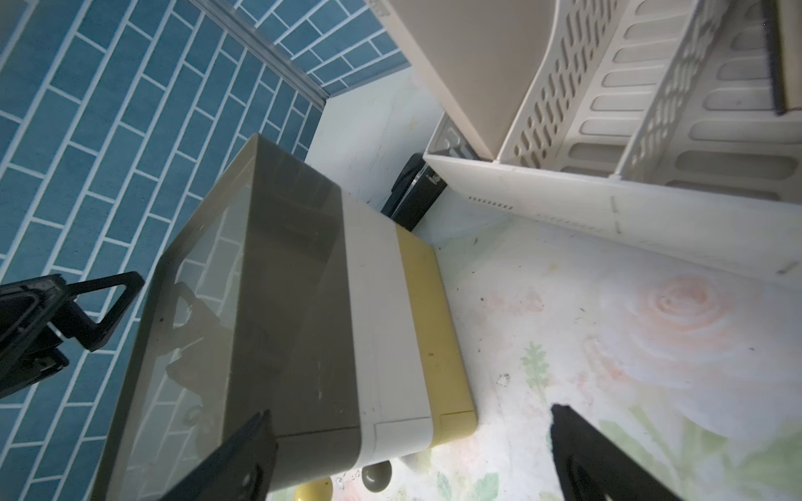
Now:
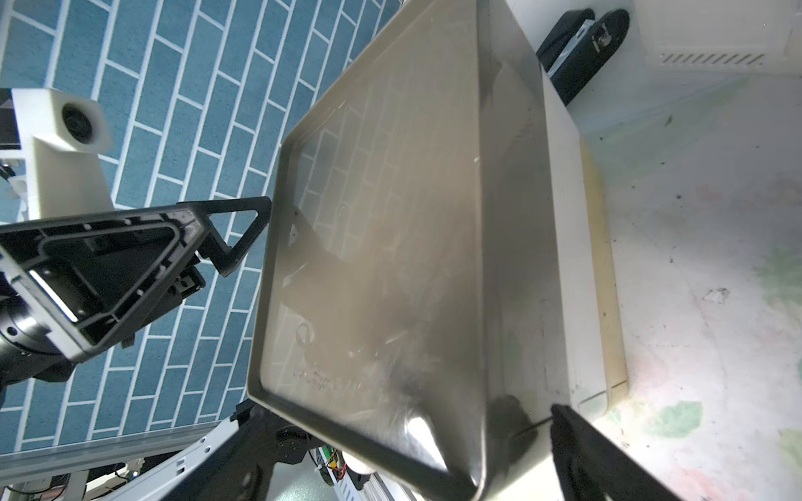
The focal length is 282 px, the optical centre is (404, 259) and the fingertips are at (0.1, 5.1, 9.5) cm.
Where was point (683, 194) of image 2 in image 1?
[484, 298]
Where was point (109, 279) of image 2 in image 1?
out of view
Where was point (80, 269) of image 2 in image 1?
out of view
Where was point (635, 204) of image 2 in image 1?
[458, 303]
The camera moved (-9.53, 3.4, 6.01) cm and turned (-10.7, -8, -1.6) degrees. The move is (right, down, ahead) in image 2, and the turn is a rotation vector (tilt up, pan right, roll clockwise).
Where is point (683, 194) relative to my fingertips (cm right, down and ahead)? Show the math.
Match in image 1: (484, 298)
Lens distortion: small
Without the rotation = (484, 298) rotated by (10.7, 8, 1.6) degrees = (527, 249)
Shift in x = 527 - 683 = -156 px
Pixels from centre = 527 - 404 = 123 px
Depth = (focal length * move right - pixels from centre * move ahead) / shift = (282 * (-9.53) - 123 * 6.01) / (-156) = (-2687.46 - 739.23) / (-156) = -3426.69 / (-156) = 22.0 cm
Right of the camera ~ 21.8 cm
Down from the camera ~ -4.7 cm
From the fingertips = (right, down, depth) - fingertips = (21.8, -4.7, 22.0) - (0.1, 5.1, 9.5) = (21.7, -9.8, 12.5) cm
Would closing now pinch that exact spot? no
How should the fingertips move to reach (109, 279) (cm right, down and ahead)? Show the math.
Match in image 1: out of view, so can't triangulate
Estimated depth ~ 13.7 cm
Right of the camera = (x - centre x) * depth / focal length = (109 - 404) * 13.7 / 282 = -14.3 cm
Down from the camera = (y - centre y) * depth / focal length = (279 - 259) * 13.7 / 282 = 1.0 cm
From the fingertips = (right, down, depth) - fingertips = (-14.3, 1.0, 13.7) - (0.1, 5.1, 9.5) = (-14.4, -4.1, 4.2) cm
Would closing now pinch that exact spot? no
